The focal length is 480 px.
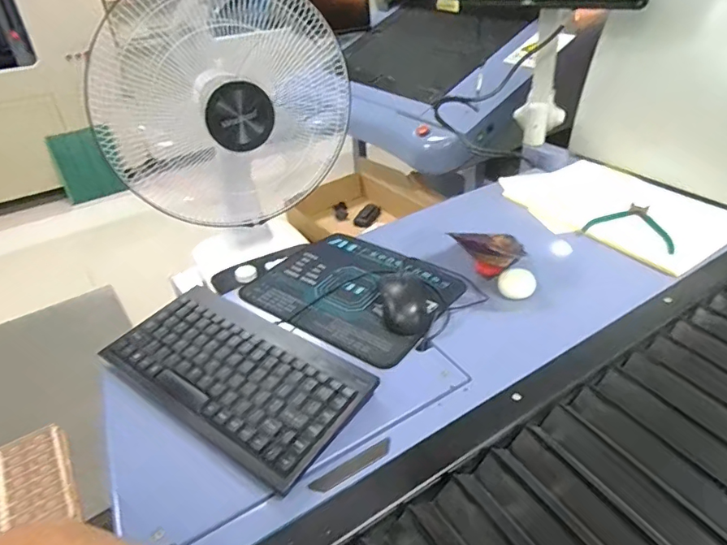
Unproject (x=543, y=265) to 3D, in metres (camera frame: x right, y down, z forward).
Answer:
(0.259, -0.011, 0.698)

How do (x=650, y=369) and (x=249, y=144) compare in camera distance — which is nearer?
(x=650, y=369)

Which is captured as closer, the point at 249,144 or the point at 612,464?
the point at 612,464

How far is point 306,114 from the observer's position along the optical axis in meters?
1.014

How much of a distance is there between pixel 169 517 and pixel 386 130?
4.522 feet

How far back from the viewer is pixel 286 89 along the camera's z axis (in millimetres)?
981

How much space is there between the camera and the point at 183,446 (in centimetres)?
45.5

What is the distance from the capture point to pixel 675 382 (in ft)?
1.738

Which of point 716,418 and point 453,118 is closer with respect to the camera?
point 716,418

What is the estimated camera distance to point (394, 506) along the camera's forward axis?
0.423m

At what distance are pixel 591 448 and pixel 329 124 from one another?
786 mm

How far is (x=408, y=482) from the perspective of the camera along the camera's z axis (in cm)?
43.8

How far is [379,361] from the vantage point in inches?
21.78

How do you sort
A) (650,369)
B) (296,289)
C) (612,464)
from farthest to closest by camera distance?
(296,289) > (650,369) > (612,464)

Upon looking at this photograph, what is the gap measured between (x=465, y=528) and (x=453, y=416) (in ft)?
0.344

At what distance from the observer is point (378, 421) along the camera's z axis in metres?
0.487

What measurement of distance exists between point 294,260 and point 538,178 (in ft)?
1.642

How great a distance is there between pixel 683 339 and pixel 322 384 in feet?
1.404

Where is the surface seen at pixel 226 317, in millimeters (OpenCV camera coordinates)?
(-164, 54, 579)

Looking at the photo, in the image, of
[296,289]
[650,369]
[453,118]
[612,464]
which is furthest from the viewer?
[453,118]

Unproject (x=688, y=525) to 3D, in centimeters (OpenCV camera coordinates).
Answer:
(27.2, 21.2, 41.2)

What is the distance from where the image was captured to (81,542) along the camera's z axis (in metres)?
0.343

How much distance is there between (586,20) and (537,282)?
132.7 centimetres
